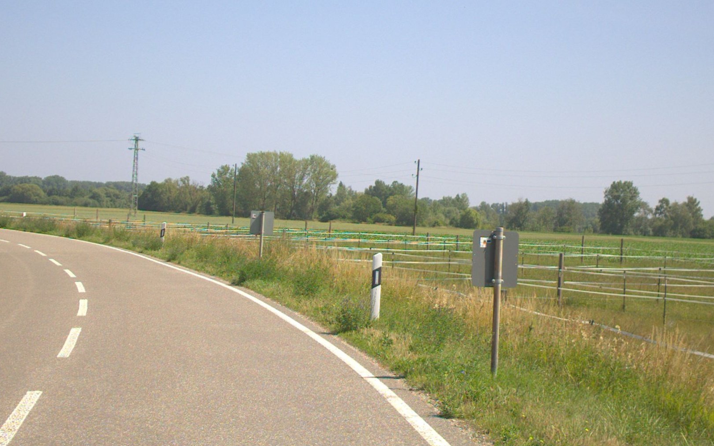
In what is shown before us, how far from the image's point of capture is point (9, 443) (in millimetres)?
9861

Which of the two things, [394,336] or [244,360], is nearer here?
[244,360]

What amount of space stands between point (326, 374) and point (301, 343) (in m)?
3.12

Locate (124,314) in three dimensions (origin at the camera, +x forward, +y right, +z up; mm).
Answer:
(21388, -3288, -1283)

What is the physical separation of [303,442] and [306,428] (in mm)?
659

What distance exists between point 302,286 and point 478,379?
51.9 feet

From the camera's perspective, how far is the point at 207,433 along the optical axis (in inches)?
406

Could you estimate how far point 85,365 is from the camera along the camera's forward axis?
1462cm

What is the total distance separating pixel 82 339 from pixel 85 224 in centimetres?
4504

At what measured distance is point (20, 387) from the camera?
1286cm

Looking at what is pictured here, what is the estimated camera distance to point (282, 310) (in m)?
22.3

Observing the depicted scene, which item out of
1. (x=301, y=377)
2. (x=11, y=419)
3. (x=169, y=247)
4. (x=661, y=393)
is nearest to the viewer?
(x=11, y=419)

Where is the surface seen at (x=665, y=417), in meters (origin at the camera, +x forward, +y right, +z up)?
(11.30, 2.30, -1.44)

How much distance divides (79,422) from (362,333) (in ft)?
24.6

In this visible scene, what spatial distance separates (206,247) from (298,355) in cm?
2712

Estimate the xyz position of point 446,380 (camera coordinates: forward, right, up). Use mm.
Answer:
(12673, 754, -1307)

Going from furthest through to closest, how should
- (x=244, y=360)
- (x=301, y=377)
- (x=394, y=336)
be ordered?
1. (x=394, y=336)
2. (x=244, y=360)
3. (x=301, y=377)

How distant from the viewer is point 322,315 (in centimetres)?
2121

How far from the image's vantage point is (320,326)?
62.6 feet

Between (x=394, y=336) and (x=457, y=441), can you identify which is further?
(x=394, y=336)

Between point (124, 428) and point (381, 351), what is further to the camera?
point (381, 351)

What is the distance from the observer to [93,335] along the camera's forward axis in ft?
59.1

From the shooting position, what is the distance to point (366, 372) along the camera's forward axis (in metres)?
14.1
